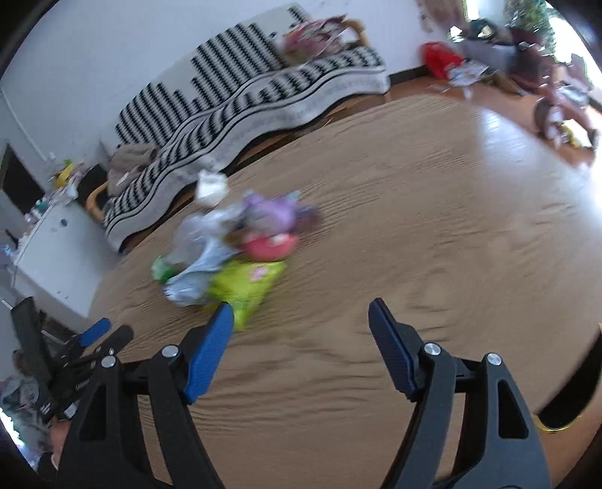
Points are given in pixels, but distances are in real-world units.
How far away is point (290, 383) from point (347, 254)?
5.45 inches

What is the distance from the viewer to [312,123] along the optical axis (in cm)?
86.6

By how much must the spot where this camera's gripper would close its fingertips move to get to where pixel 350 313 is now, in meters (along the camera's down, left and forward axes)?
(0.023, -0.042, 0.067)

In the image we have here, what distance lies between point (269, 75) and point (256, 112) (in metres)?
0.526

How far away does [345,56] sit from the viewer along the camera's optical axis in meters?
0.730

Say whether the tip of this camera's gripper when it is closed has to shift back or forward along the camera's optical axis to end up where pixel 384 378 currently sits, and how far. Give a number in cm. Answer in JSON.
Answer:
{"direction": "forward", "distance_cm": 2.1}

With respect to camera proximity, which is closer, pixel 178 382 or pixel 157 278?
pixel 178 382

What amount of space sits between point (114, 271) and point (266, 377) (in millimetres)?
612

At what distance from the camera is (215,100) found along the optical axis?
1.090 m

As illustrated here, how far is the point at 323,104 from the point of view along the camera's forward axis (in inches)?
32.38

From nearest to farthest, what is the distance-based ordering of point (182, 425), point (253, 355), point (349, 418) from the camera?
point (182, 425)
point (349, 418)
point (253, 355)

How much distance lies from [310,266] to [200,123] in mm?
1038

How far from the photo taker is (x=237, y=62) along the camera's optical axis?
1.002 meters

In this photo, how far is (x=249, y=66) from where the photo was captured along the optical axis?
40.38 inches

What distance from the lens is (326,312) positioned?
207 millimetres

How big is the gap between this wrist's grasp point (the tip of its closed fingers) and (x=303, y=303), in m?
0.094

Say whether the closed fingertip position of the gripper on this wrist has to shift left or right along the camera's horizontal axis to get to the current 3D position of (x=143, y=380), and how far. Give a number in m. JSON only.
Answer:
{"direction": "left", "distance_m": 0.060}

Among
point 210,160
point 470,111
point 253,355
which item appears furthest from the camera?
point 210,160

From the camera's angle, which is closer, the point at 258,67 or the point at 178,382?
the point at 178,382

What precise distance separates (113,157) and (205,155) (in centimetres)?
90.5

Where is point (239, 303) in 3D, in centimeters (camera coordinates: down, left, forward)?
(5.2, 5.8, 20.2)

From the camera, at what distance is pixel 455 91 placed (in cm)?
112.6

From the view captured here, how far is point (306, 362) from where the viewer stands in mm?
185

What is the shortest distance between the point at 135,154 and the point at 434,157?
1.528 metres

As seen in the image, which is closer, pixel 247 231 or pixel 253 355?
pixel 253 355

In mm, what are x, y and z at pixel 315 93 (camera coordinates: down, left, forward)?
(-622, -53, 783)

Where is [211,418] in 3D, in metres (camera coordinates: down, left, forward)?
(0.181, 0.096, 0.179)
